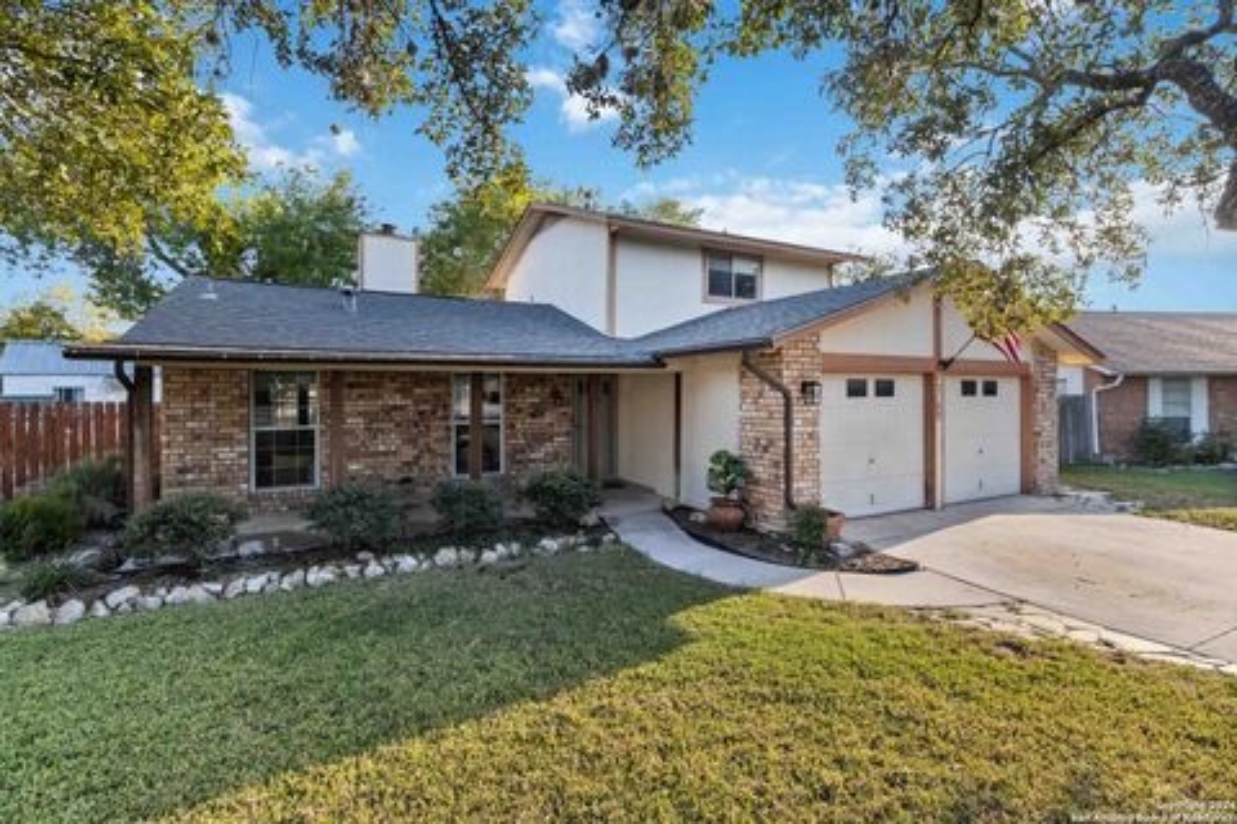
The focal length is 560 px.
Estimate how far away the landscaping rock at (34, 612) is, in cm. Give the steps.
Opposite edges: (12, 616), (51, 612)
Physical size ≈ 36.2 cm
Apparent size = √((51 - 12)² + (616 - 612)²) = 39 px
Distance from the camera = focal length · physical size / apparent size = 560 · 36.2 / 39 = 519.8 cm
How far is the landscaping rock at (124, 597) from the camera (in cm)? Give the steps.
Opposite edges: (106, 606), (141, 593)
Physical size ≈ 36.8 cm
Apparent size = √((141 - 106)² + (606 - 593)²) = 37 px
Distance from the camera = focal length · physical size / apparent size = 560 · 36.8 / 37 = 557.0 cm
